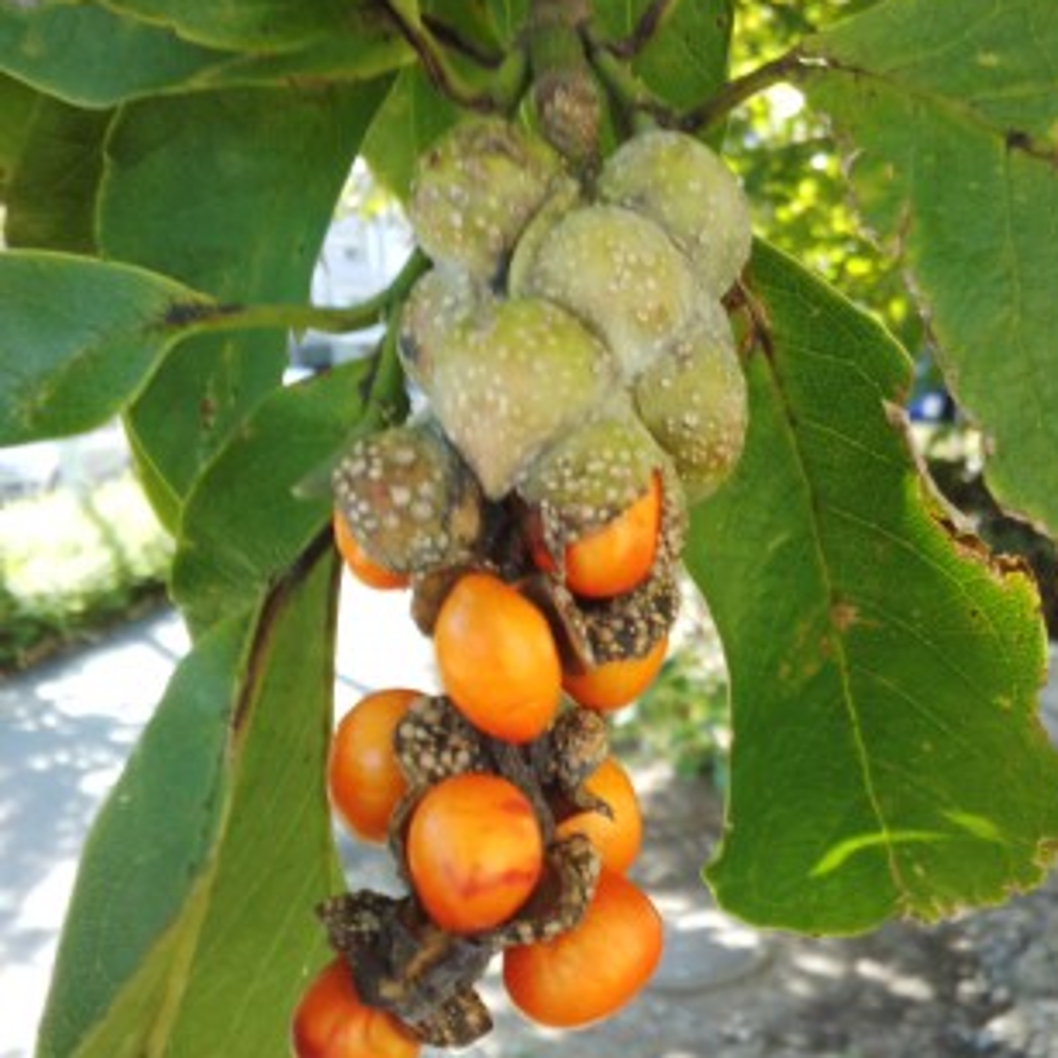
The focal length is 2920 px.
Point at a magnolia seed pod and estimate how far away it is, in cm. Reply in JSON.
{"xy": [697, 401], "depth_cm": 26.0}
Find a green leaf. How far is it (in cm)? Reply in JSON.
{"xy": [863, 649], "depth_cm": 33.7}
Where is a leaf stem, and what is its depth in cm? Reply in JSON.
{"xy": [301, 311], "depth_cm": 29.5}
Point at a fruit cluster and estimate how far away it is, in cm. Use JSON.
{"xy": [522, 584], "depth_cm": 25.6}
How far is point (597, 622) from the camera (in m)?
0.255
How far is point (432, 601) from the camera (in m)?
0.256
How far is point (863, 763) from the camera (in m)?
0.344
